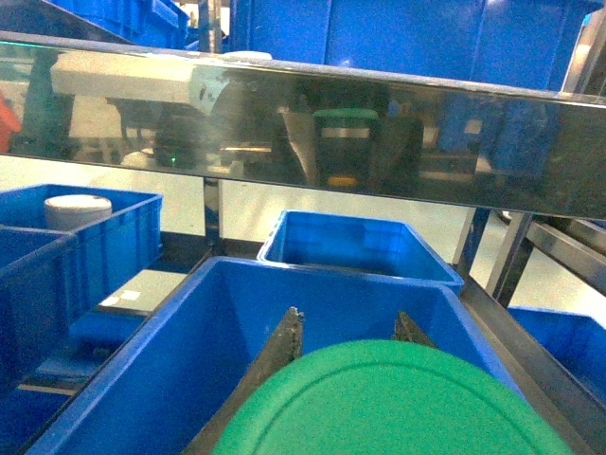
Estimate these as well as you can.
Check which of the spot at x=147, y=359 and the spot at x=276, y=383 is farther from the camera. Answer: That's the spot at x=147, y=359.
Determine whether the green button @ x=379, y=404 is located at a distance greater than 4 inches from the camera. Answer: No
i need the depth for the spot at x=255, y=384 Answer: It's about 2.9 inches away.
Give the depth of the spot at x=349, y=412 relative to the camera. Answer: Around 2.7 inches.
